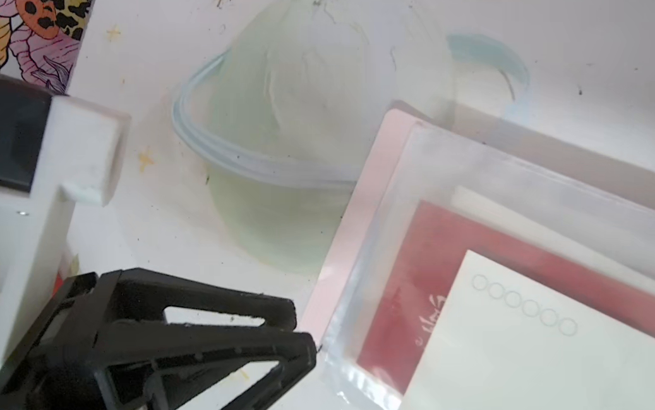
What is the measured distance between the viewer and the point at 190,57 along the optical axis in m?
0.36

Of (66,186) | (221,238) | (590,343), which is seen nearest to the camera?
(66,186)

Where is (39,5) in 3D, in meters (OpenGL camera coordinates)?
(-0.311, 0.200, -0.465)

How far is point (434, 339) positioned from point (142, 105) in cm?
31.2

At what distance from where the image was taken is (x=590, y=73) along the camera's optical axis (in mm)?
214

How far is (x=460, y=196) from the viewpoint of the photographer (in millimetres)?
237

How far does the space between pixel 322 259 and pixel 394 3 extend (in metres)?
0.16

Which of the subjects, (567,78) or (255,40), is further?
(255,40)

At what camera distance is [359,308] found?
0.835 feet

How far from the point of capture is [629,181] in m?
0.20

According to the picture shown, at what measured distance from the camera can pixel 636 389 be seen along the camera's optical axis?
185 mm

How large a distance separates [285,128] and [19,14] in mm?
358

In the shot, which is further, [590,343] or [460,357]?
[460,357]

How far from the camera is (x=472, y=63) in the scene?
24.4cm

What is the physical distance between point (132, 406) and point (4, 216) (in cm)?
7.3

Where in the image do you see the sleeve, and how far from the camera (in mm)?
(364, 385), 245 mm

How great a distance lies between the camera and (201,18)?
0.36 metres

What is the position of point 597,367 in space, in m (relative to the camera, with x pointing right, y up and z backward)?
(0.122, -0.069, -0.189)
